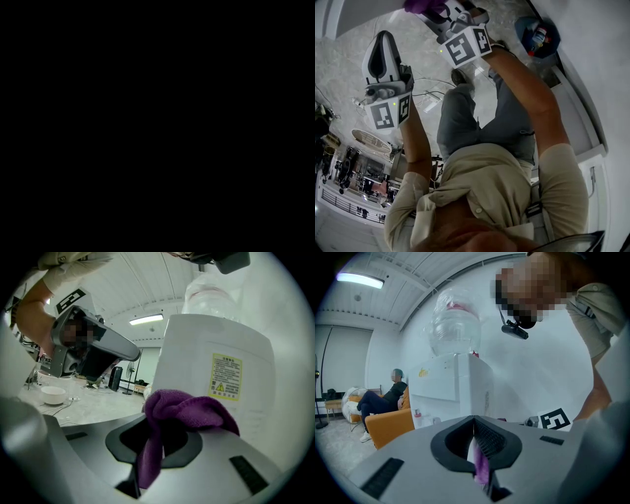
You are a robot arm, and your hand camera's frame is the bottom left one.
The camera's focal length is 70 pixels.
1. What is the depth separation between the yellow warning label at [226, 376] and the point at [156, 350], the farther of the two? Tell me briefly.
The gap is 384.7 centimetres.
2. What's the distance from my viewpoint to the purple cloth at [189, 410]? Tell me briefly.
About 6.8 centimetres.
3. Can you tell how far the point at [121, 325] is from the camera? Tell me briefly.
About 283.1 centimetres.
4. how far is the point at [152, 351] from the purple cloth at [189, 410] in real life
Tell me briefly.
419.6 centimetres
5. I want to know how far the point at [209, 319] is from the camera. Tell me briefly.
Around 11.6 centimetres.
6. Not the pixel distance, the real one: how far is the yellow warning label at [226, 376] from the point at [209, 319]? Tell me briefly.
Roughly 12.5 centimetres.
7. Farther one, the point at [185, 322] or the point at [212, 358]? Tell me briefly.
That would be the point at [185, 322].
